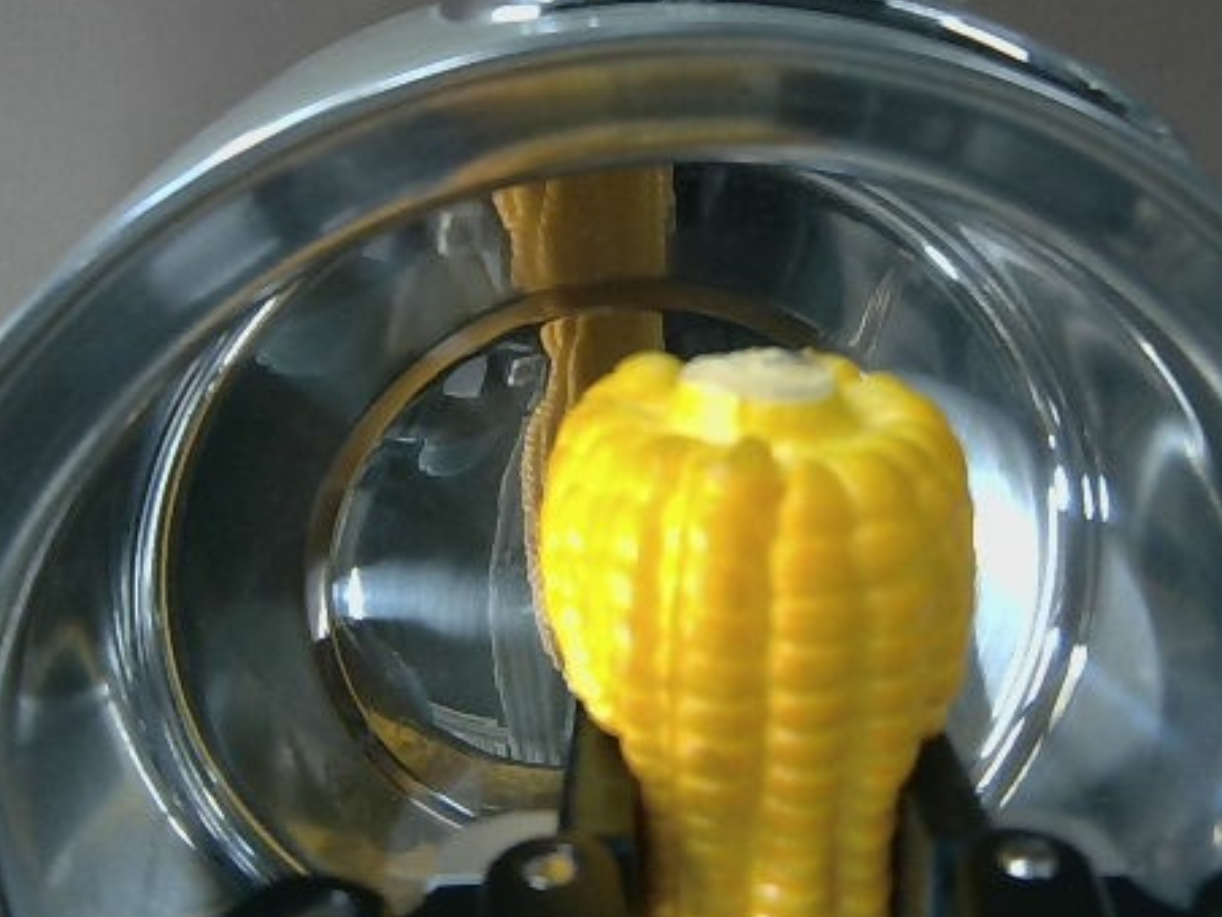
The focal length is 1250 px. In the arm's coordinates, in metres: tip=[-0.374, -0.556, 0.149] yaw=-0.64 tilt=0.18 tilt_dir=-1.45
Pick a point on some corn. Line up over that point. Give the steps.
Corn: at (761, 515)
Spot straight below the gripper: (747, 759)
Offset right in the image ~ -0.004 m
Offset up in the image ~ 0.044 m
Image right, in the arm's axes = (cos(yaw), sin(yaw)) = (cos(-0.64), sin(-0.64)) = (0.802, -0.597)
Image up, in the arm's axes = (-sin(yaw), cos(yaw)) = (0.597, 0.802)
Move = offset right * image right + offset up * image up = -0.004 * (0.802, -0.597) + 0.044 * (0.597, 0.802) = (0.023, 0.038) m
Target = tip + move = (-0.374, -0.556) + (0.023, 0.038) = (-0.351, -0.518) m
Distance to move = sqrt(0.023**2 + 0.038**2) = 0.044 m
Lined up already (within 0.02 m)? 0.044 >= 0.02, so no
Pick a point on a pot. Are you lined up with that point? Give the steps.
Pot: at (177, 637)
Spot straight below the gripper: (747, 759)
Offset right in the image ~ -0.093 m
Offset up in the image ~ -0.023 m (measured parallel to the ground, though from here the point appears above the landing spot)
Image right, in the arm's axes = (cos(yaw), sin(yaw)) = (cos(-0.64), sin(-0.64)) = (0.802, -0.597)
Image up, in the arm's axes = (-sin(yaw), cos(yaw)) = (0.597, 0.802)
Move = offset right * image right + offset up * image up = -0.093 * (0.802, -0.597) + (-0.023) * (0.597, 0.802) = (-0.088, 0.037) m
Target = tip + move = (-0.374, -0.556) + (-0.088, 0.037) = (-0.462, -0.519) m
Distance to move = sqrt((-0.088)**2 + 0.037**2) = 0.095 m
Lined up (within 0.02 m)? 0.095 >= 0.02, so no
